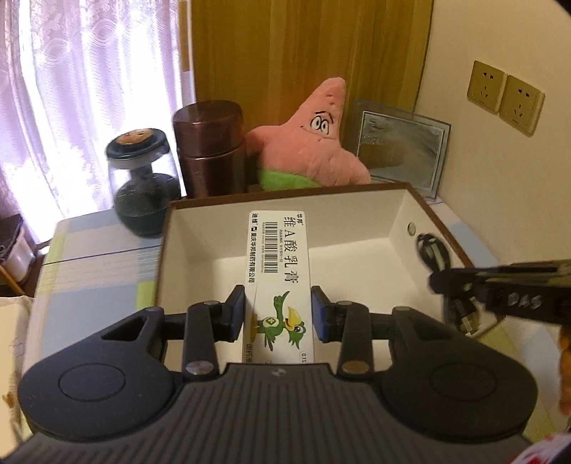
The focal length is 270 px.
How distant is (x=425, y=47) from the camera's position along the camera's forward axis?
43.8 cm

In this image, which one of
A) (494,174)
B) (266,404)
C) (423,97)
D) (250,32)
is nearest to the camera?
(266,404)

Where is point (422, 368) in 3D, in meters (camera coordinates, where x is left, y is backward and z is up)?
(-0.037, -0.054, -0.036)

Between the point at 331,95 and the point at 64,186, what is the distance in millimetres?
1440

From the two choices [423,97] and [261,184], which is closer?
[261,184]

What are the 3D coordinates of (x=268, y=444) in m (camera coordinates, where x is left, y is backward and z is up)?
(0.002, -0.038, -0.040)

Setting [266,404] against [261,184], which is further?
[261,184]

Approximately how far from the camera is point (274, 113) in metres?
0.461

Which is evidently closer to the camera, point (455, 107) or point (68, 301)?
point (68, 301)

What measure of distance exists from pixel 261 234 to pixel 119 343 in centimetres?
11.2

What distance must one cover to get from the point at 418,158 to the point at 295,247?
47.0 cm

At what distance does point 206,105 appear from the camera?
0.373 metres

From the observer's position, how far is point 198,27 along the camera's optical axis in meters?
0.316

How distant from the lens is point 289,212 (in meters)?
0.174

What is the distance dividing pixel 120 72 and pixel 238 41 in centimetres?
97.6

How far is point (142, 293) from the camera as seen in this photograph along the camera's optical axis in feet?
1.124

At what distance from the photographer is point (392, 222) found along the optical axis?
416 millimetres

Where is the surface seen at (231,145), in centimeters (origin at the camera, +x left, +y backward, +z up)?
(7.0, -37.1, 12.0)

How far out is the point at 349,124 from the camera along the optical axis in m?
0.510

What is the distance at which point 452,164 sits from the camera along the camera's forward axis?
0.491m

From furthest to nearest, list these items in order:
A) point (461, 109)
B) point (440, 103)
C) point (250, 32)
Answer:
point (440, 103), point (461, 109), point (250, 32)

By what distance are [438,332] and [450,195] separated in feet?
1.866

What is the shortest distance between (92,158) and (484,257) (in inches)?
63.98
